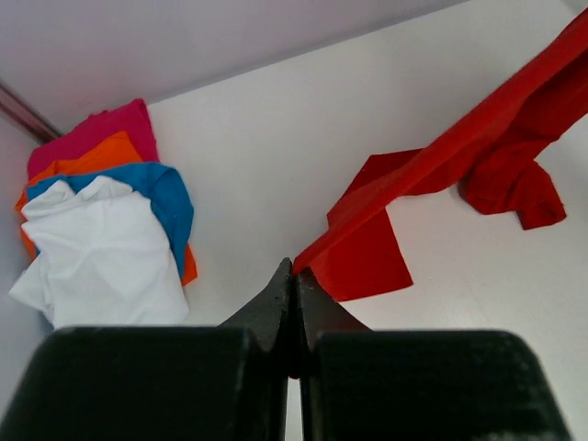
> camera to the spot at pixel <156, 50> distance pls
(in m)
Close to 0.539 meters.
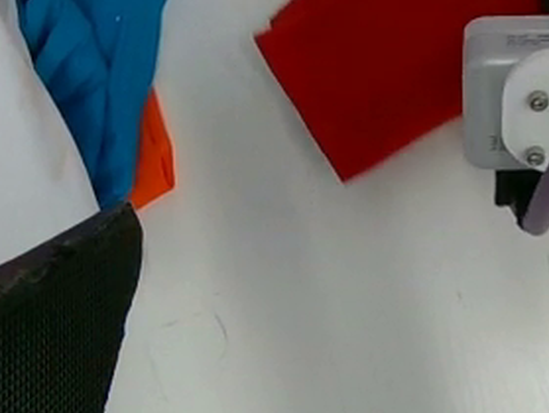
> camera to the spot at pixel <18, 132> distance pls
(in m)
Close to 0.341 meters.
